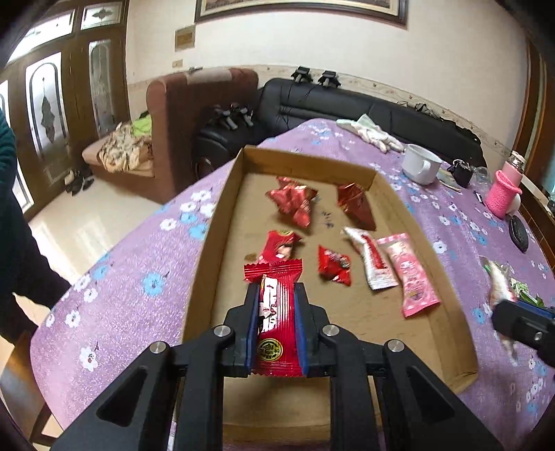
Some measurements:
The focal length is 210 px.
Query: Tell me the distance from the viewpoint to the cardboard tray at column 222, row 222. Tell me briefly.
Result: The depth is 7.6in.
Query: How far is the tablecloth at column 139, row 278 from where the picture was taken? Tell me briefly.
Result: Approximately 6.2in.
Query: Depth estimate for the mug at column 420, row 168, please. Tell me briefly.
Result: That's 13.2in.
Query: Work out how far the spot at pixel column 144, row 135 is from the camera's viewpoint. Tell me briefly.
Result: 55.8in from the camera.
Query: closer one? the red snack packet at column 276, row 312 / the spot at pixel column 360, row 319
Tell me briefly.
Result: Closer: the red snack packet at column 276, row 312
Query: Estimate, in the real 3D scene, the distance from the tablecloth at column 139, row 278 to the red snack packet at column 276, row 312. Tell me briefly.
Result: Looks like 5.2in.
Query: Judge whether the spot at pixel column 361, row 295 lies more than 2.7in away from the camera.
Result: yes
